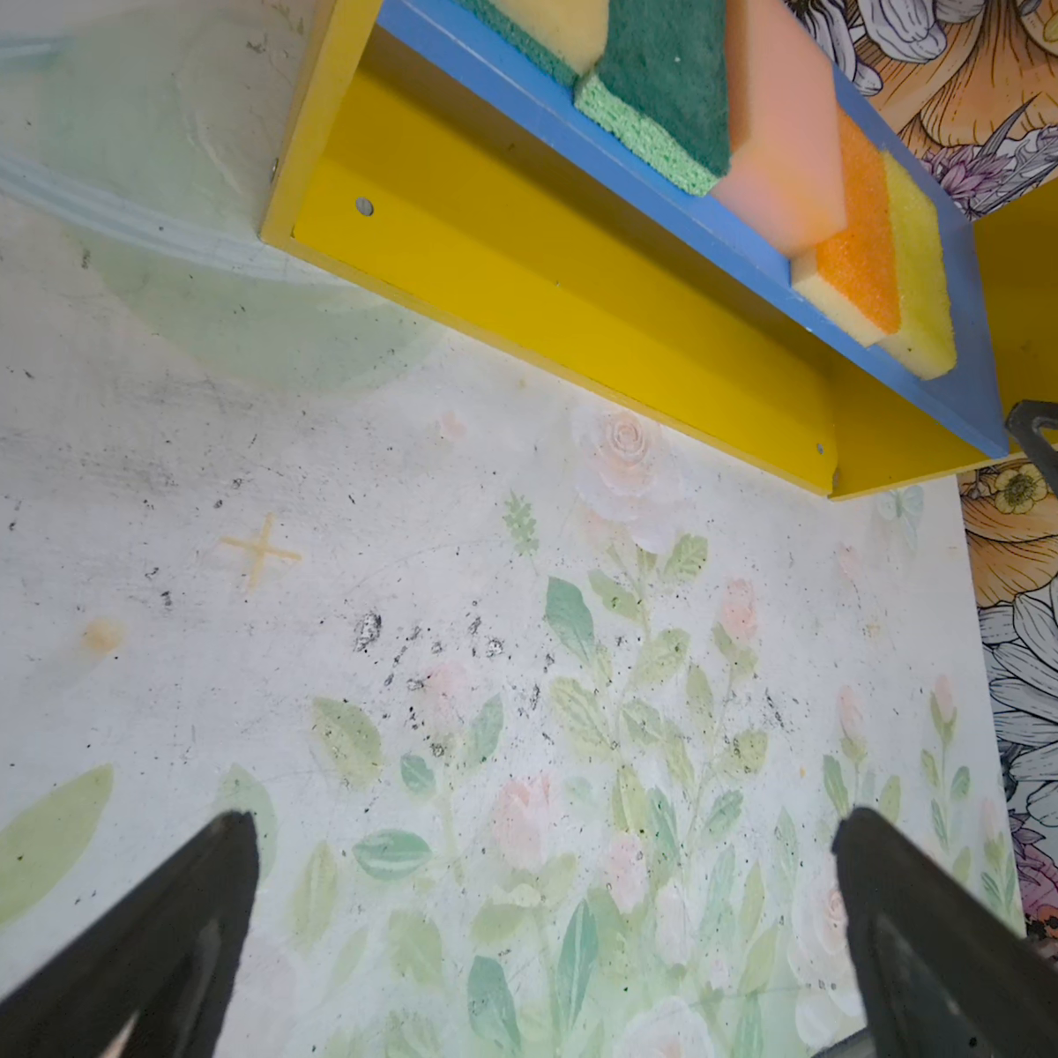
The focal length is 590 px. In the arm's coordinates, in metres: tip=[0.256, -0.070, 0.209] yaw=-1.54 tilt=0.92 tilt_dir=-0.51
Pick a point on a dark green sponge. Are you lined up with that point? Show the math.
Dark green sponge: pixel (656, 90)
Going straight down, the gripper lands at: (277, 757)
Gap right in the picture ≈ 0.074 m
Gap up in the picture ≈ 0.227 m
Picture right, in the arm's axes = (cos(yaw), sin(yaw)) = (cos(-1.54), sin(-1.54)) = (0.031, -1.000)
Picture up, in the arm's axes = (-sin(yaw), cos(yaw)) = (1.000, 0.031)
Move = gap right * picture right + gap up * picture up = 0.074 * (0.031, -1.000) + 0.227 * (1.000, 0.031) = (0.229, -0.067) m
Target = tip + move = (0.256, -0.070) + (0.229, -0.067) = (0.485, -0.137) m
Length of the move = sqrt(0.229^2 + (-0.067)^2) = 0.239 m
Lined up (within 0.02 m)? 0.239 >= 0.02, so no
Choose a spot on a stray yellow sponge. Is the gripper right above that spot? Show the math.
Stray yellow sponge: pixel (920, 343)
Going straight down, the gripper lands at: (277, 757)
Gap right in the picture ≈ 0.288 m
Gap up in the picture ≈ 0.202 m
Picture right, in the arm's axes = (cos(yaw), sin(yaw)) = (cos(-1.54), sin(-1.54)) = (0.031, -1.000)
Picture up, in the arm's axes = (-sin(yaw), cos(yaw)) = (1.000, 0.031)
Move = gap right * picture right + gap up * picture up = 0.288 * (0.031, -1.000) + 0.202 * (1.000, 0.031) = (0.211, -0.282) m
Target = tip + move = (0.256, -0.070) + (0.211, -0.282) = (0.467, -0.352) m
Length of the move = sqrt(0.211^2 + (-0.282)^2) = 0.352 m
Lined up (within 0.02 m)? 0.352 >= 0.02, so no
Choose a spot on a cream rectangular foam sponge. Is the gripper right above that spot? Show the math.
Cream rectangular foam sponge: pixel (779, 189)
Going straight down, the gripper lands at: (277, 757)
Gap right in the picture ≈ 0.149 m
Gap up in the picture ≈ 0.223 m
Picture right, in the arm's axes = (cos(yaw), sin(yaw)) = (cos(-1.54), sin(-1.54)) = (0.031, -1.000)
Picture up, in the arm's axes = (-sin(yaw), cos(yaw)) = (1.000, 0.031)
Move = gap right * picture right + gap up * picture up = 0.149 * (0.031, -1.000) + 0.223 * (1.000, 0.031) = (0.228, -0.142) m
Target = tip + move = (0.256, -0.070) + (0.228, -0.142) = (0.484, -0.212) m
Length of the move = sqrt(0.228^2 + (-0.142)^2) = 0.269 m
Lined up (within 0.02 m)? 0.269 >= 0.02, so no
